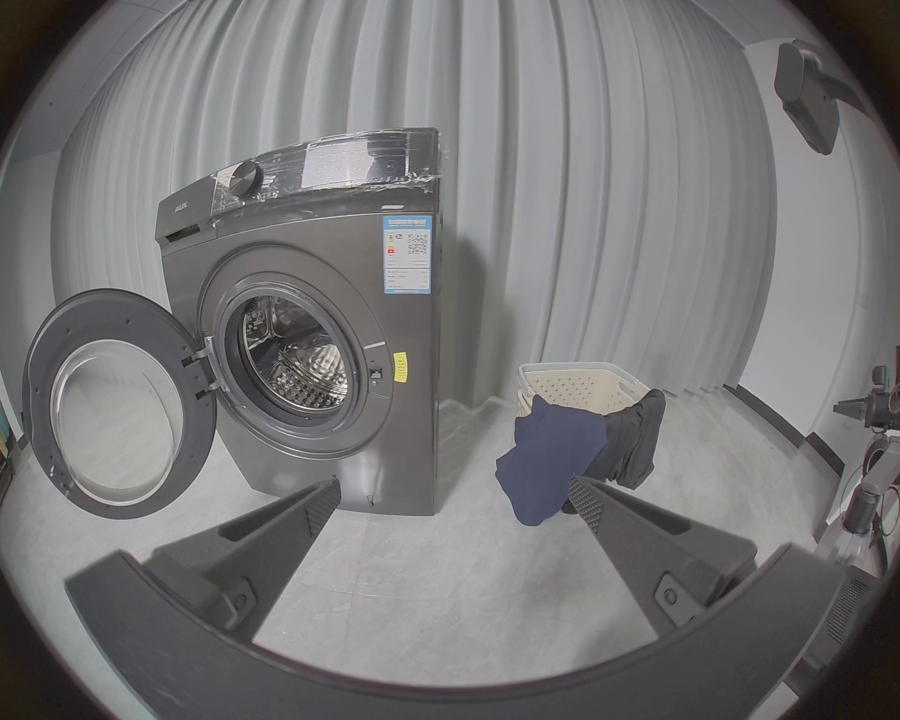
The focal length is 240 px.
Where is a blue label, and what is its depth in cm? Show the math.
Position in the image: (408, 256)
Endpoints: (407, 215), (407, 294)
Span in pixels = 294 - 215 = 79 px
Physical span ≈ 11.0 cm
Depth = focal length · physical span / span in pixels = 240 · 11.0 / 79 = 33.4 cm
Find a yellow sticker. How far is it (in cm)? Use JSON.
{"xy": [400, 366], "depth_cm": 39.4}
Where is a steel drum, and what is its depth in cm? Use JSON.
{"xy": [295, 360], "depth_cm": 70.8}
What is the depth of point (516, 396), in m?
1.08
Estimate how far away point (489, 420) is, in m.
1.02
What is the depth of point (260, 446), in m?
0.49
